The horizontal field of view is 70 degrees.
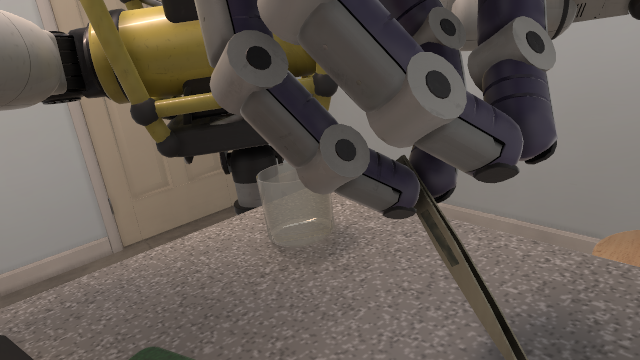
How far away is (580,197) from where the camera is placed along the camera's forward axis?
1.720 metres

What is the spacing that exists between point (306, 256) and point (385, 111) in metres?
0.231

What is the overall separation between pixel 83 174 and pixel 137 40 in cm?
171.3

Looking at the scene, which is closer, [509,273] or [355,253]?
[509,273]

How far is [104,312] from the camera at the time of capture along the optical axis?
0.333 meters

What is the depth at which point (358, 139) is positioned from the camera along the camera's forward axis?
208 mm

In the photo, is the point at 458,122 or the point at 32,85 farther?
the point at 32,85

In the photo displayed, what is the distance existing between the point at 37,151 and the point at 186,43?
1711mm

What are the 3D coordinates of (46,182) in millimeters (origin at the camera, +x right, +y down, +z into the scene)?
(-1318, 12, 2220)

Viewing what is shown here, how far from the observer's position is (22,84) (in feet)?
2.328

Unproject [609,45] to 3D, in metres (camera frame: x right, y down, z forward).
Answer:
(0.942, -0.438, 1.499)

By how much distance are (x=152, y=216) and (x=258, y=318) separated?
8.048 feet

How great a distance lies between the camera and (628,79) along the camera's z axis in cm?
148.7

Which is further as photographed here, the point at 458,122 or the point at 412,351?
the point at 412,351

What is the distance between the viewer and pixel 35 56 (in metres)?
0.727

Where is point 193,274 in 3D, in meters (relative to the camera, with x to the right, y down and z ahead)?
(-0.102, 0.076, 0.370)

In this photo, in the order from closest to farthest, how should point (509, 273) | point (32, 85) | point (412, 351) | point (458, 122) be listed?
point (458, 122)
point (412, 351)
point (509, 273)
point (32, 85)

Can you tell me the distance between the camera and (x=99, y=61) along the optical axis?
0.849 m

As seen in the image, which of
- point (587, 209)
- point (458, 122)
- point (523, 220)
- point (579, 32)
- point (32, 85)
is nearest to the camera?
point (458, 122)

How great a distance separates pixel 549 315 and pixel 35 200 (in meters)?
2.446

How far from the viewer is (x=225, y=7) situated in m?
0.198

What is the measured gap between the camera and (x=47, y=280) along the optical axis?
2257 mm

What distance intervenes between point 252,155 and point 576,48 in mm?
1235
